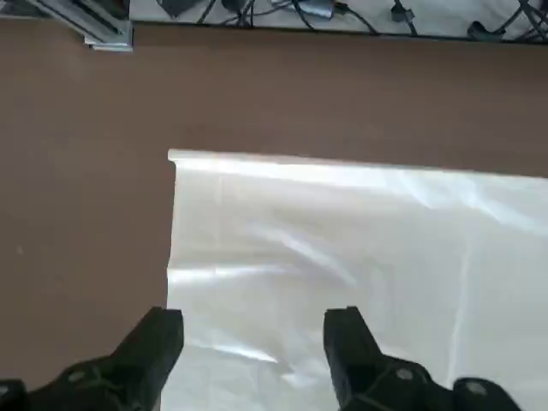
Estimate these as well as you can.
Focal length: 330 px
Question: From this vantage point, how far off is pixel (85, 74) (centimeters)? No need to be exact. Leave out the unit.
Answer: 56

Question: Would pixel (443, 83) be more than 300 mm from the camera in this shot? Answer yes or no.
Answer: Yes.

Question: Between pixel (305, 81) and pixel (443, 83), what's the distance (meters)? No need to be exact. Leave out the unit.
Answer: 0.20

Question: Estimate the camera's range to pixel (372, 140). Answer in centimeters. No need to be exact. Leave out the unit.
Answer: 50

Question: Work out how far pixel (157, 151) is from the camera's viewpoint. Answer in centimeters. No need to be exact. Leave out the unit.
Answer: 55

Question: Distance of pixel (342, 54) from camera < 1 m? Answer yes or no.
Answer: Yes.

